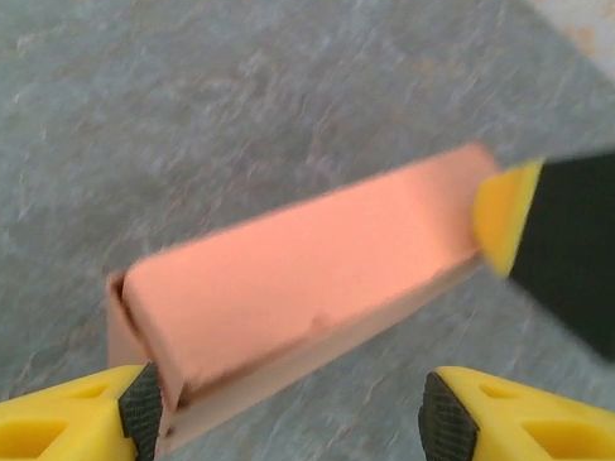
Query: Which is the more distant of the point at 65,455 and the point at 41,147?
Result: The point at 41,147
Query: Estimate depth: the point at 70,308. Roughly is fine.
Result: About 22 centimetres
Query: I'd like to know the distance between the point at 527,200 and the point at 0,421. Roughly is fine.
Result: About 13 centimetres
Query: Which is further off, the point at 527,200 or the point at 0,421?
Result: The point at 527,200
